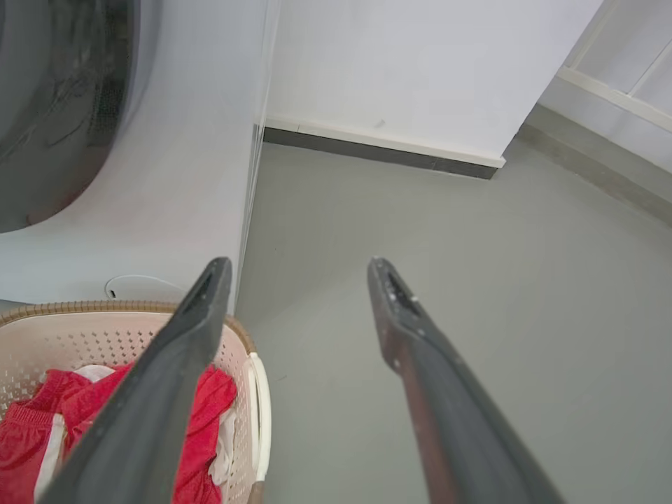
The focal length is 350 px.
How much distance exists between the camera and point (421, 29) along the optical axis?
2.533ft

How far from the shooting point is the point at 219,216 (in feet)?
1.183

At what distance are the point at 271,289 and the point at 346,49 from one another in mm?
582

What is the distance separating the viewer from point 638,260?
977mm

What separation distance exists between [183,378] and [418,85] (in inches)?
36.77

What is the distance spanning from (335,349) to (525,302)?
17.28 inches

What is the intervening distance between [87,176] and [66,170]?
15 mm

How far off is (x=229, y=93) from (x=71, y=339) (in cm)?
36.5

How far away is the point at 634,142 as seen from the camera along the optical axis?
1224mm

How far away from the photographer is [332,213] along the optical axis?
822mm

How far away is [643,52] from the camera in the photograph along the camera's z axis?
3.643 ft

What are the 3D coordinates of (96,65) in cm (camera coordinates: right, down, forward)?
(-14.2, -11.2, 18.5)

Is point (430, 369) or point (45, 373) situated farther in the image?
point (45, 373)

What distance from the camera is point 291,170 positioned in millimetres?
904

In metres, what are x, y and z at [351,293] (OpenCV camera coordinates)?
(0.029, 0.081, 0.676)

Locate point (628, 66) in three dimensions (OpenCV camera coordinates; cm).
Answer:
(92.8, -59.2, 115.5)

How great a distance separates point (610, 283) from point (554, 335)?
0.956 feet

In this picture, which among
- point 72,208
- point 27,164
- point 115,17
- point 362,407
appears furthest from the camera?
point 362,407

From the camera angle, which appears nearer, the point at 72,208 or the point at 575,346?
the point at 72,208

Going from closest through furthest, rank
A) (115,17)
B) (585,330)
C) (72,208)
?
(115,17) < (72,208) < (585,330)

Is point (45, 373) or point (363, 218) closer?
point (45, 373)

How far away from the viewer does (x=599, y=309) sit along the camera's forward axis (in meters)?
0.803

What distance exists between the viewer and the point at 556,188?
1148 millimetres
